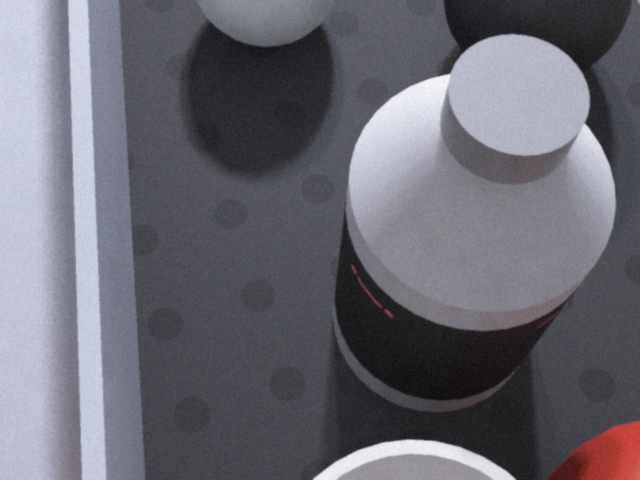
1. How far does point <132, 297> lie from the point of view of this shot (centimeters)? Roughly is fine.
~33 cm.
2. How far from the camera would you say the bottle at <469, 224> is (centimeters)? Roughly is fine.
~22 cm.
3. Of point <518, 433> and point <354, 188>, which lies nearer to the camera?
Point <354, 188>.
4. Let me know the depth of point <97, 462>. [centimeters] Roughly is fine.
~24 cm.
